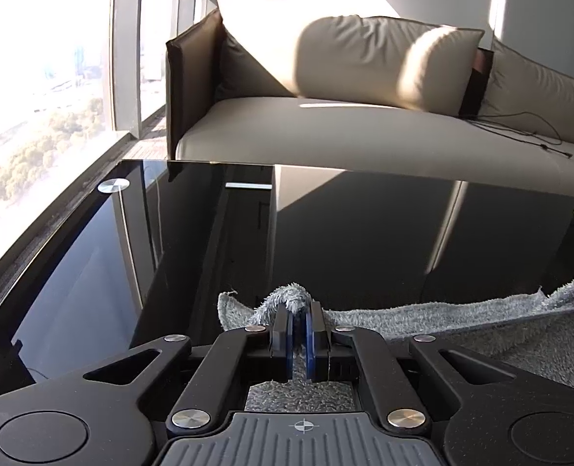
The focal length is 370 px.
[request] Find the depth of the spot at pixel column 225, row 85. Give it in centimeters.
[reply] ~122.0cm
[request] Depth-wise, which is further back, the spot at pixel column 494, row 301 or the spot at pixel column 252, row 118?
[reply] the spot at pixel column 252, row 118
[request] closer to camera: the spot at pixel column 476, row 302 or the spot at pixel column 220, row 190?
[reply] the spot at pixel column 476, row 302
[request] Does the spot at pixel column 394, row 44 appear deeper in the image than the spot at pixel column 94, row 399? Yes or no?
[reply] yes
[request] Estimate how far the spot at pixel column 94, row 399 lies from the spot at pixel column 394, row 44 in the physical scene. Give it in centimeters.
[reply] ~132.6cm
